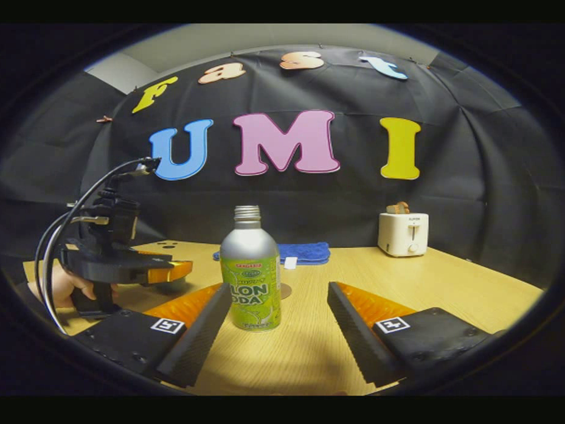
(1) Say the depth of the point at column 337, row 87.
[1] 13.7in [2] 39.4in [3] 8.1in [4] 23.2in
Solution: [4] 23.2in
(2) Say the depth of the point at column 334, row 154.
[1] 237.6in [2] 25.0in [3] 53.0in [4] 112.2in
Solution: [2] 25.0in
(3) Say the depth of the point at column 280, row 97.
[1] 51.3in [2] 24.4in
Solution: [2] 24.4in
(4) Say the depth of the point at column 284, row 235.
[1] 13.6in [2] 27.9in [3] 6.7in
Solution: [2] 27.9in
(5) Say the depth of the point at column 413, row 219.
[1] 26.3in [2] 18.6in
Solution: [2] 18.6in
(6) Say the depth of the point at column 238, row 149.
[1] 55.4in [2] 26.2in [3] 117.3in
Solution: [2] 26.2in
